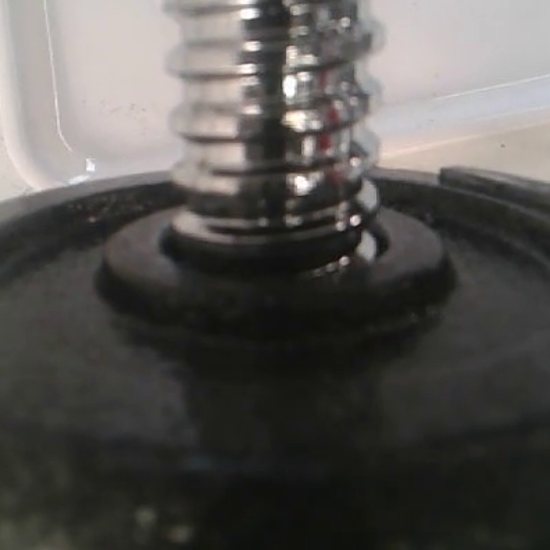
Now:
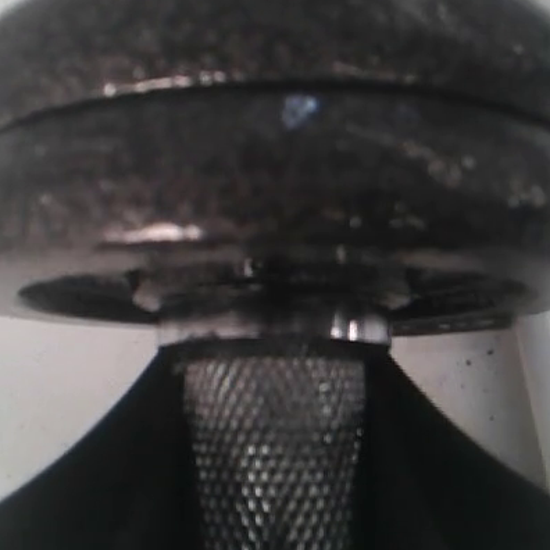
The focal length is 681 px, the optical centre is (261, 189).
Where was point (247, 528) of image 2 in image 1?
out of view
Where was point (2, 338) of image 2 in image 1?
out of view
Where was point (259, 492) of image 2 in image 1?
out of view
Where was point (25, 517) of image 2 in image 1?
on the gripper
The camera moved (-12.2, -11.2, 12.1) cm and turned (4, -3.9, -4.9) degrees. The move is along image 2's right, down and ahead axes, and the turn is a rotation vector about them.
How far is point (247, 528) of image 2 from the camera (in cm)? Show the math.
In image 1: out of view, so can't triangulate
Depth ≈ 8.5 cm
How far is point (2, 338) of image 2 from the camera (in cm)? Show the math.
In image 1: out of view, so can't triangulate
Depth ≈ 16.3 cm
